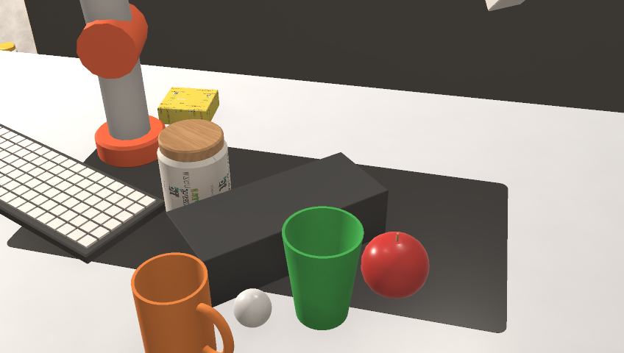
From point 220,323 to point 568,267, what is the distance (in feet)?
1.37

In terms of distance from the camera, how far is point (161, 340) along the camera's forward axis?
612 mm

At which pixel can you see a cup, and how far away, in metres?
[322, 274], 0.635 metres

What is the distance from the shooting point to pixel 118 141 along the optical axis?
93.4 cm

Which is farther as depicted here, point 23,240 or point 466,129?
point 466,129

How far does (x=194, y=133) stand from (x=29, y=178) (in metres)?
0.28

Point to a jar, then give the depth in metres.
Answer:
[192, 162], 0.744 metres

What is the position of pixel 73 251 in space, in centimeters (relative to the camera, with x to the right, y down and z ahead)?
(-27.9, 8.7, 78.0)

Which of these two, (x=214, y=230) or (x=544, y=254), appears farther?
(x=544, y=254)

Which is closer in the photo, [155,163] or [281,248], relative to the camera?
[281,248]

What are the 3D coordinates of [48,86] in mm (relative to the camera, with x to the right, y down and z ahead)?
(-454, -155, 1151)

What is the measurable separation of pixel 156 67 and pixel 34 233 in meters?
0.48

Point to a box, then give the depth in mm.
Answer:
[188,104], 1036 mm

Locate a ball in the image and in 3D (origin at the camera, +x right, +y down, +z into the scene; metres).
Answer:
[252, 308], at (-0.060, 0.133, 0.673)

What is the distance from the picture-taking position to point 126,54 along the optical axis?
0.85 meters

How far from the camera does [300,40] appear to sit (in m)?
1.29

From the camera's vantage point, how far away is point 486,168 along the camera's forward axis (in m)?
0.94

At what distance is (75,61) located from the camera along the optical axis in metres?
1.24

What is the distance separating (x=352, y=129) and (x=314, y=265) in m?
0.44

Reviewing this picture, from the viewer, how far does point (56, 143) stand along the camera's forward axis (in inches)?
39.24

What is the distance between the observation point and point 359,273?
0.76 metres
